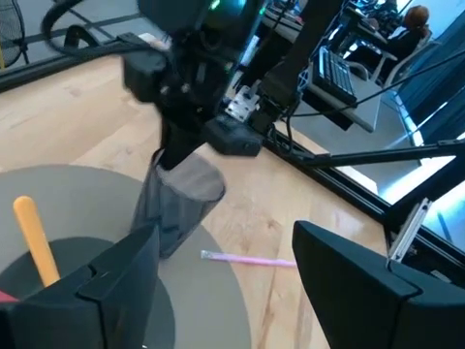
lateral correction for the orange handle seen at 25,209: left
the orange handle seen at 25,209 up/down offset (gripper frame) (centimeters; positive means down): 6.3
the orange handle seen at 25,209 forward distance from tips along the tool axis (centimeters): 14.8
